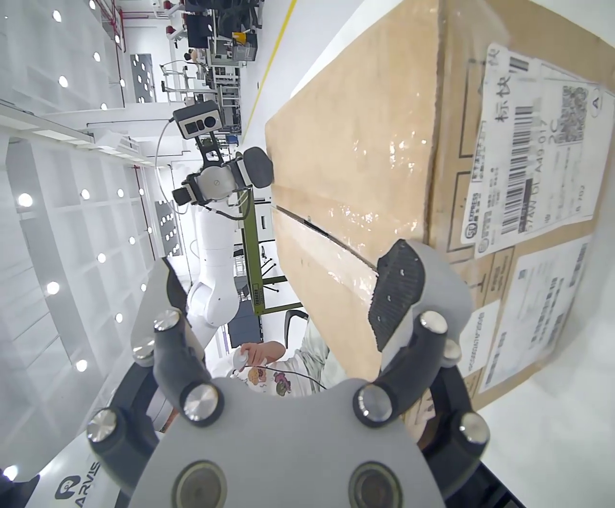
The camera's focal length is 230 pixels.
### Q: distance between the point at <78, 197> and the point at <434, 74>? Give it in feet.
Close to 23 feet.

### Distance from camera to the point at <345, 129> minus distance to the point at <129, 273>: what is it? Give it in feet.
About -20 feet.

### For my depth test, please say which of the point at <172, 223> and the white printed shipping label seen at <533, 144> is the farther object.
The more distant is the point at <172, 223>.

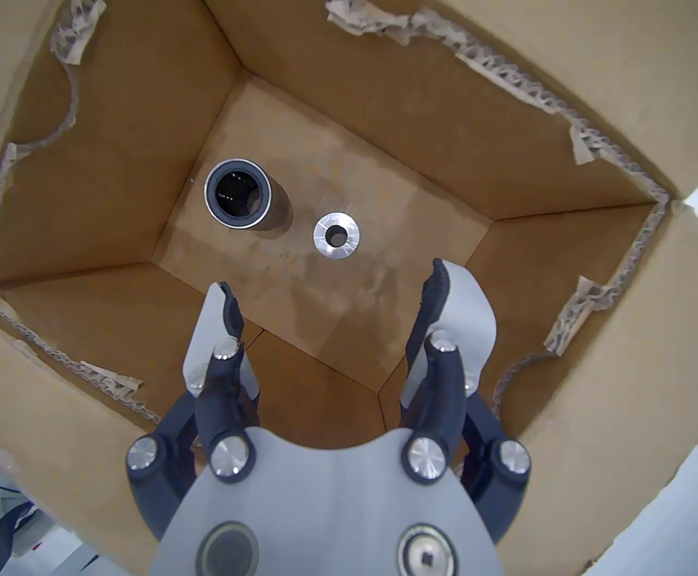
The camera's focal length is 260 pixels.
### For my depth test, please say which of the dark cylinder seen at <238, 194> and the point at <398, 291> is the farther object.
The more distant is the point at <398, 291>.

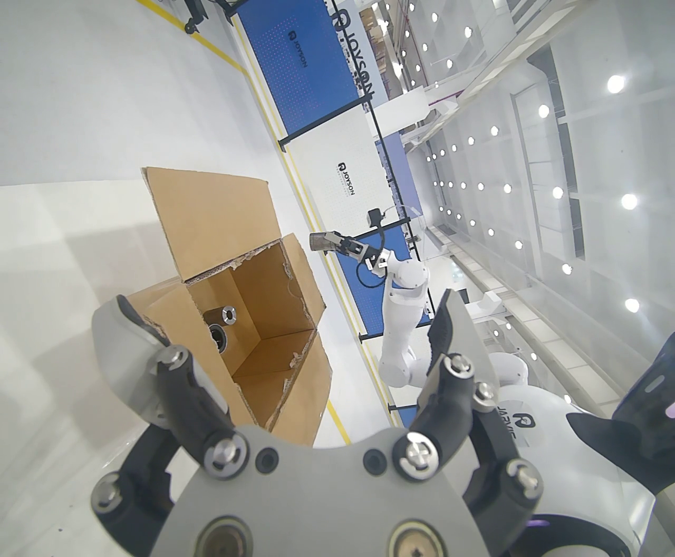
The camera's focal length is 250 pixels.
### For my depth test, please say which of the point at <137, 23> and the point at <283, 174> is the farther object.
The more distant is the point at <283, 174>.

